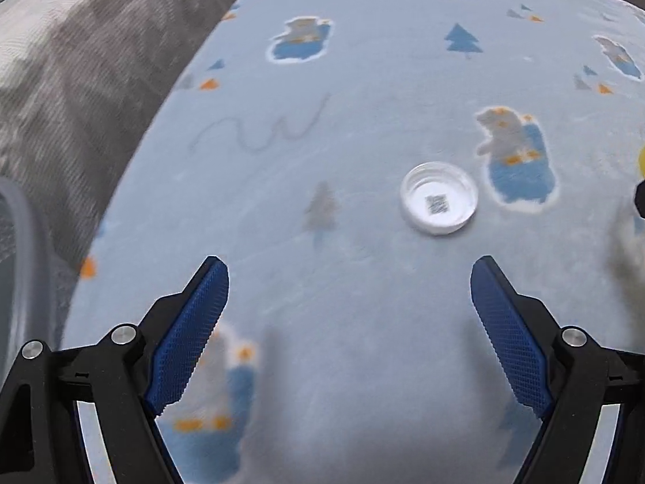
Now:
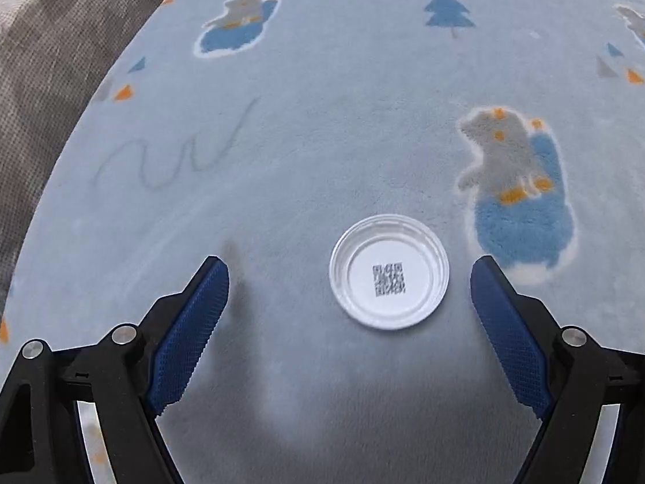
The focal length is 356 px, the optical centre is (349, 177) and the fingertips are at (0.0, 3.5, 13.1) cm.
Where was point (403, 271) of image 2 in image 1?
[447, 199]
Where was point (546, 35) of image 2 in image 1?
[537, 59]
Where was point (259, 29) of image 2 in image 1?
[321, 45]
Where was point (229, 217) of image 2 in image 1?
[319, 170]
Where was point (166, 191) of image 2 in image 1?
[264, 152]
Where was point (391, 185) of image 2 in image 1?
[433, 151]
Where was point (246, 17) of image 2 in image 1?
[307, 35]
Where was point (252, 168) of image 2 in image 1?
[334, 138]
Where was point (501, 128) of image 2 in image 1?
[503, 120]
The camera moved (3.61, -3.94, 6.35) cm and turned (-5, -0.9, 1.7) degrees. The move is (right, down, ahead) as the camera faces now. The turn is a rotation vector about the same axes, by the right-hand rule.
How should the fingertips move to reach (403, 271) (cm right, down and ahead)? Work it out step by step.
Match in image 1: (447, 199)
Lens distortion: small
With the camera's turn undone = (447, 199) rotated by (5, 0.9, -1.7) degrees = (453, 165)
Shift in y = 165 - 271 = -106 px
Pixels from centre = 165 - 177 = -12 px
Depth = (focal length * move down - pixels from centre * move ahead) / shift = (356 * (-3.94) - (-12) * 6.35) / (-106) = (-1402.64 - (-76.2)) / (-106) = -1326.44 / (-106) = 12.5 cm
Right of the camera = (x - centre x) * depth / focal length = (403 - 349) * 12.5 / 356 = 1.9 cm
Down from the camera = (y - centre y) * depth / focal length = (271 - 177) * 12.5 / 356 = 3.3 cm
Offset = (right, down, depth) - fingertips = (1.9, 3.3, 12.5) - (0.0, 3.5, 13.1) = (1.9, -0.2, -0.6) cm
Between the fingers? yes
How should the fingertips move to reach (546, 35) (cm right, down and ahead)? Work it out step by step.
Match in image 1: (537, 59)
Lens distortion: significant, but it mostly cancels in the depth
With the camera's turn undone = (537, 59) rotated by (5, 0.9, -1.7) degrees = (547, 16)
Shift in y = 16 - 35 = -19 px
Pixels from centre = 16 - 177 = -161 px
Depth = (focal length * move down - pixels from centre * move ahead) / shift = (356 * (-3.94) - (-161) * 6.35) / (-19) = (-1402.64 - (-1022.35)) / (-19) = -380.29 / (-19) = 20.0 cm
Right of the camera: about 13.3 cm
Down from the camera: about -9.6 cm
Offset = (right, down, depth) - fingertips = (13.3, -9.6, 20.0) - (0.0, 3.5, 13.1) = (13.3, -13.1, 6.9) cm
Between the fingers? no
